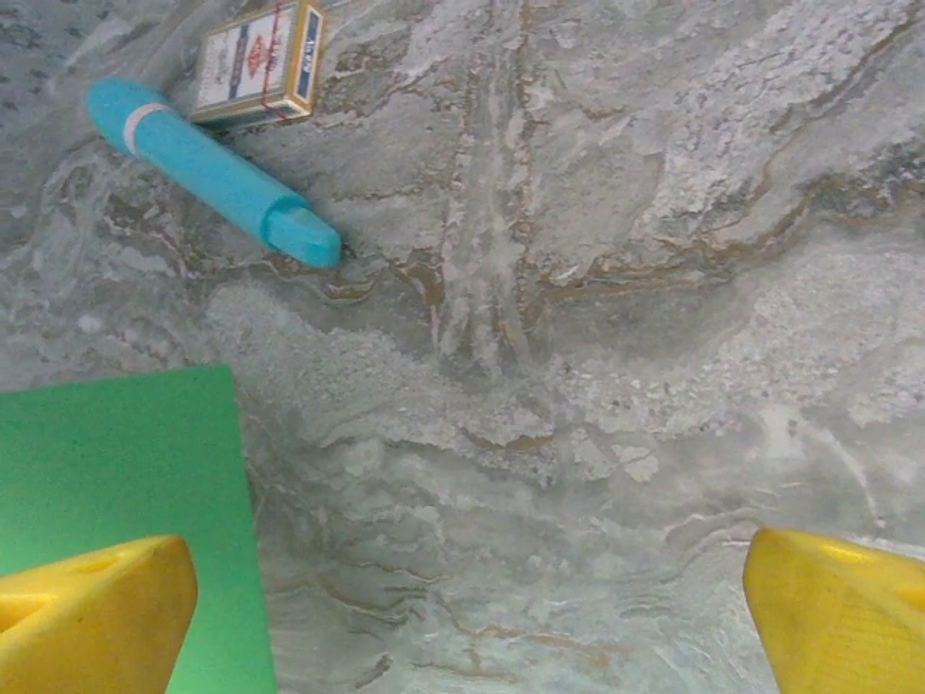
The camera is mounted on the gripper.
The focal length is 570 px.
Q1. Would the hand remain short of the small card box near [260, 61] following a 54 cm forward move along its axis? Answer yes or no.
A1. No.

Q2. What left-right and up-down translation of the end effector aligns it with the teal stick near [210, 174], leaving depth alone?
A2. Left 13.5 cm and up 2.8 cm.

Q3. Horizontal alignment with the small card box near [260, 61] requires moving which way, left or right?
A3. Left.

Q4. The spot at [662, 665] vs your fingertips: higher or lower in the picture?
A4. Lower.

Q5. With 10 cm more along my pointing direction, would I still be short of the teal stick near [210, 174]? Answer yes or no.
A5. Yes.

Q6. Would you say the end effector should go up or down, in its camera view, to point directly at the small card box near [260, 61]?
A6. Up.

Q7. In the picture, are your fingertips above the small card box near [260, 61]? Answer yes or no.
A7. No.

